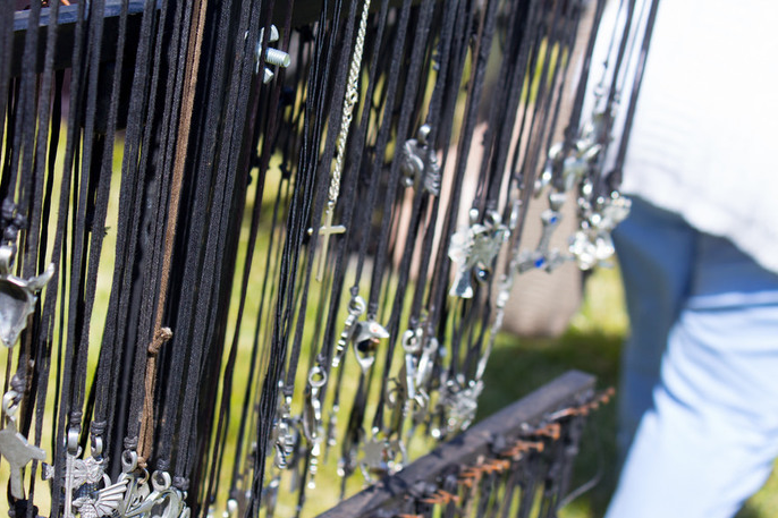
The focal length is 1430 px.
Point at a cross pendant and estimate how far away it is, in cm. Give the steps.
Location: (326, 238)
Endpoints: (319, 281), (332, 205)
Apparent size = √((332 − 319)² + (281 − 205)²) = 77 px
Real size ≈ 3.4 cm
Distance = focal length × real size / apparent size = 1430 × 3.4 / 77 = 63.1 cm
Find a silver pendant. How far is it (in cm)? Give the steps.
Location: (313, 418)
Endpoints: (311, 487), (315, 365)
Apparent size = √((315 − 311)² + (487 − 365)²) = 122 px
Real size ≈ 5.6 cm
Distance = focal length × real size / apparent size = 1430 × 5.6 / 122 = 65.6 cm
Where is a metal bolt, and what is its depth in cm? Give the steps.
Location: (270, 54)
Endpoints: (270, 81), (271, 25)
Apparent size = √((271 − 270)² + (81 − 25)²) = 56 px
Real size ≈ 2.2 cm
Distance = focal length × real size / apparent size = 1430 × 2.2 / 56 = 56.2 cm
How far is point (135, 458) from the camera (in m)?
0.571
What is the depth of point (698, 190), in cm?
90.8
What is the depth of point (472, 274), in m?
0.737
